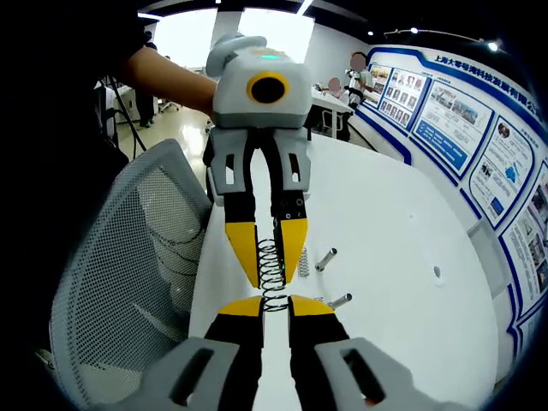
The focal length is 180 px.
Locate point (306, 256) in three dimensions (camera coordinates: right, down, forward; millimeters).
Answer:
(53, 79, 314)

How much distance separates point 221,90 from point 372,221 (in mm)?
448

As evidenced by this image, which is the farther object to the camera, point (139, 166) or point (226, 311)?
point (139, 166)

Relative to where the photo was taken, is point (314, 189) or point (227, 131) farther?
point (314, 189)

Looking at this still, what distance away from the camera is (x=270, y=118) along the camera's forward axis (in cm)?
13.3

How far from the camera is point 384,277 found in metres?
0.312

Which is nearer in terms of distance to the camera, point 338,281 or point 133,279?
point 133,279

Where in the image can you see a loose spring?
[302,262]

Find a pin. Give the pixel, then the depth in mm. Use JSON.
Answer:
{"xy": [326, 257], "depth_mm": 276}

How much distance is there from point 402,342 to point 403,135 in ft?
10.545

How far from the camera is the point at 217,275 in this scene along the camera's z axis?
0.855ft

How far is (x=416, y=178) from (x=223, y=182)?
105.0 cm

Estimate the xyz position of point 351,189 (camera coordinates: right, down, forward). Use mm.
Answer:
(223, -68, 508)

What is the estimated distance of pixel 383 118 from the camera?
2.798 meters

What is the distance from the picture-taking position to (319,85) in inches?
110.64

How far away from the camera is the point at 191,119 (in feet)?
8.666

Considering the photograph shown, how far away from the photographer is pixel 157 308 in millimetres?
206

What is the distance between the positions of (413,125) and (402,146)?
448mm

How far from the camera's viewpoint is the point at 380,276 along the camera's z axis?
313 millimetres
